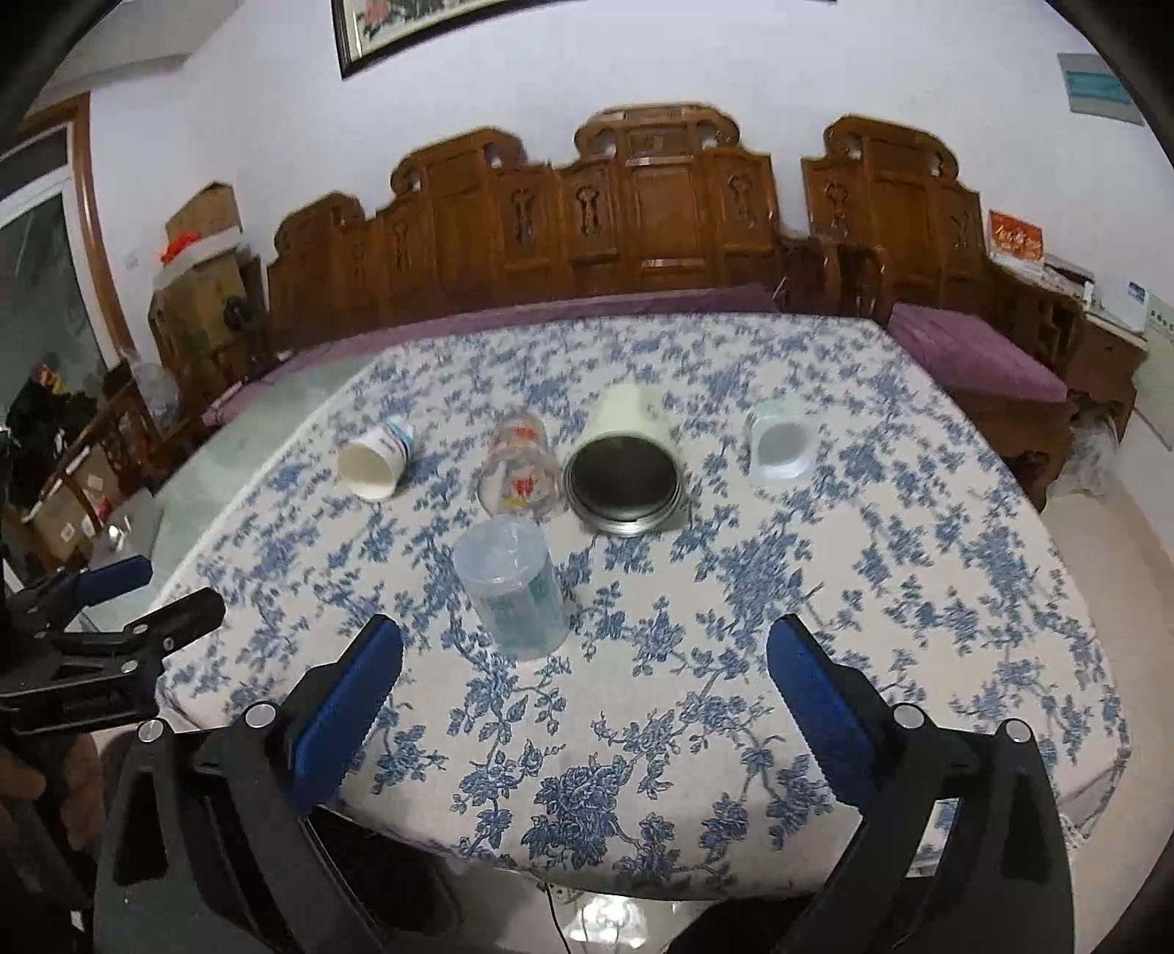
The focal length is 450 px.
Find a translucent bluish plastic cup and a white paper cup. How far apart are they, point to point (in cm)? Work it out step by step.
Translucent bluish plastic cup: at (503, 564), depth: about 24.2 cm
White paper cup: at (373, 461), depth: about 42.7 cm
Gap across the image: about 18.7 cm
Depth gap = 42.7 - 24.2 = 18.5 cm
Straight-line distance = sqrt(gap across the image^2 + depth gap^2) = sqrt(18.7^2 + 18.5^2) = 26.3 cm
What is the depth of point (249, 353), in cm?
153.3
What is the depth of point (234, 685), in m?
0.273
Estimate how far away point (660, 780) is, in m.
0.207
